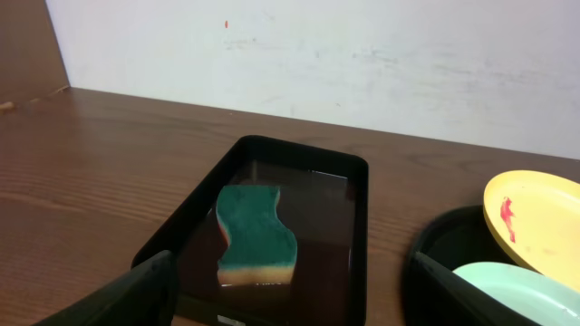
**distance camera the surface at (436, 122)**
Estimated at 22.9 in.

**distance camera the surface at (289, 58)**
Estimated at 21.5 in.

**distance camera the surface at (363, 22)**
Estimated at 19.7 in.

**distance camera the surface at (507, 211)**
Estimated at 14.3 in.

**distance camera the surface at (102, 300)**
Estimated at 2.5 in.

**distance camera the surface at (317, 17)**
Estimated at 19.9 in.

